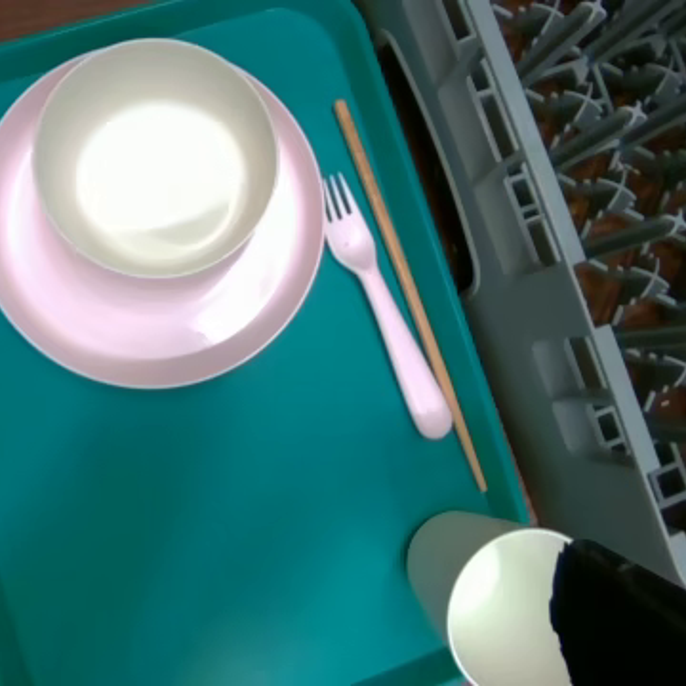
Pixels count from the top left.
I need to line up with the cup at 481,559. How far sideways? I'd say 98 mm right.
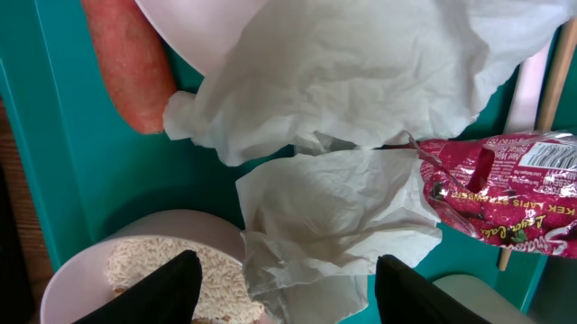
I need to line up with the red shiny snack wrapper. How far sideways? I'd say 105 mm right.
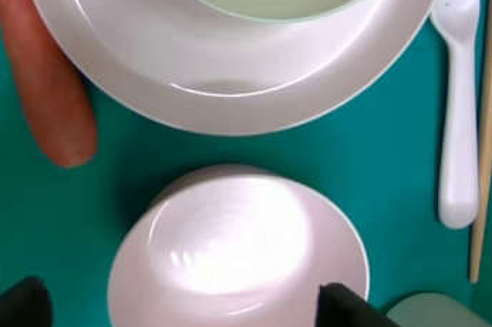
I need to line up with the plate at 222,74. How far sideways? I'd say 19 mm right.
